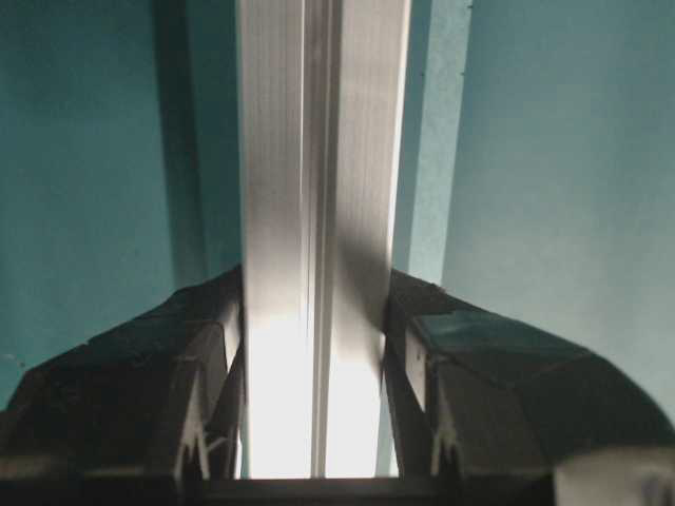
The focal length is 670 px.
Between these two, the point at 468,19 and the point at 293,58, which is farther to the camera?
the point at 468,19

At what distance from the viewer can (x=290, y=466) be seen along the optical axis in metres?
0.15

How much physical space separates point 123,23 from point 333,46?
0.348 feet

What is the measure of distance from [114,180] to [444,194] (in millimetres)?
108

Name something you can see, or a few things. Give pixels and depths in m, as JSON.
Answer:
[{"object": "rail", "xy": [315, 158], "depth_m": 0.127}]

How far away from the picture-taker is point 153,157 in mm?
216

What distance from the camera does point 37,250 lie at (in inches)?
9.04

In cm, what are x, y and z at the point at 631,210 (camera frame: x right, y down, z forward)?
(10.2, -1.3, 22.4)

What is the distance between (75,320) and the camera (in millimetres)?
241

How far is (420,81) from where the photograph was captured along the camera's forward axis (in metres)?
0.21

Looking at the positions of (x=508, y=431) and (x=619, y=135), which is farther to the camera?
(x=619, y=135)

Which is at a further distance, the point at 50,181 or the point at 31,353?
the point at 31,353

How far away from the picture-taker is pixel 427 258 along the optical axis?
0.23 m

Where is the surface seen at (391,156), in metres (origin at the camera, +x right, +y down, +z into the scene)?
(0.012, -0.017, 0.126)

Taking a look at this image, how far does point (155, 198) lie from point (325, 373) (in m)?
0.11

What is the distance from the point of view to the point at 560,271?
233 mm

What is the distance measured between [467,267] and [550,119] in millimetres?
56

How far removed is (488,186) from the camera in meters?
0.22
